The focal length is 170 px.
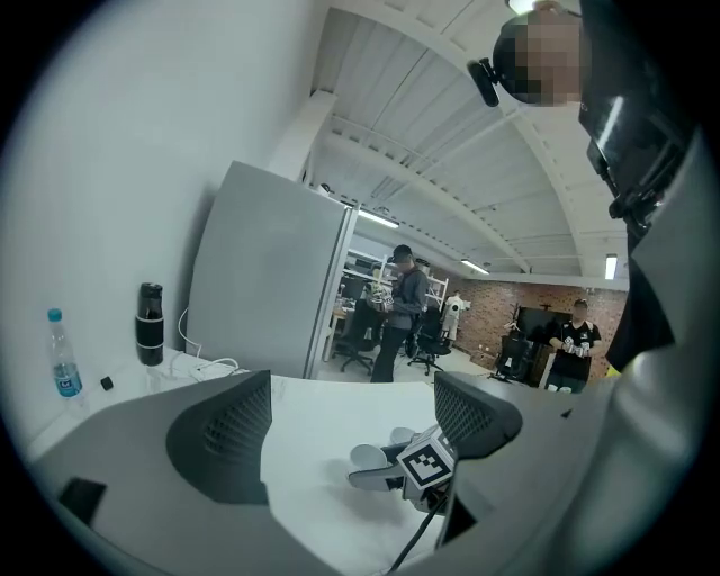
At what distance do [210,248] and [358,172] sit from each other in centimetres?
260.8

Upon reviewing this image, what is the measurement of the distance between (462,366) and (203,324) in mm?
4437

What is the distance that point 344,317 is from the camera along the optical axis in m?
2.334

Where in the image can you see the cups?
[368,456]

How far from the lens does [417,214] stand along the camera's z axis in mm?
3202

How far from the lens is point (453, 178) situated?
6.273 feet

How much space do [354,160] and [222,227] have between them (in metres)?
2.199

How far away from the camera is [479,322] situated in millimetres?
4211

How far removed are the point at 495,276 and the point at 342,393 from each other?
5134 mm

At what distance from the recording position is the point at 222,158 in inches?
19.52

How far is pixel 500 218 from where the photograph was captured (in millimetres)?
2307

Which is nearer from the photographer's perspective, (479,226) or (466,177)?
(466,177)

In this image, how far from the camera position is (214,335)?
1.673ft

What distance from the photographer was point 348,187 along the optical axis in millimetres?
2898

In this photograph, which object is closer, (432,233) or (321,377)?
(321,377)

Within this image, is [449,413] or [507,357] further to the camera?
[507,357]

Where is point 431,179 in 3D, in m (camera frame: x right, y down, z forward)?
(1.020, -1.549, 2.099)

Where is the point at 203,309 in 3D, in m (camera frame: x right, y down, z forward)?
(-0.568, 0.082, 0.484)
